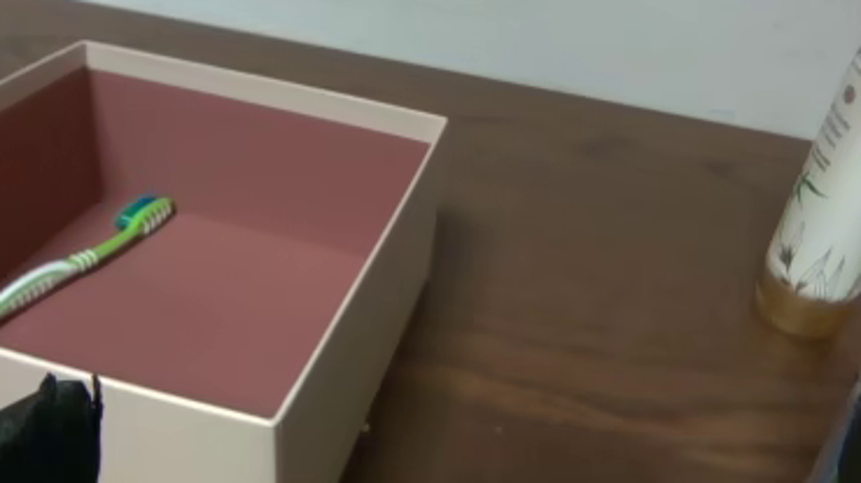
**Would someone who claims the tube lies right of the image centre be mistaken?
(A) yes (B) no**
(B) no

**If this photo were flipped vertically, would the tube appear on the left or right side of the gripper?
(A) left (B) right**
(B) right

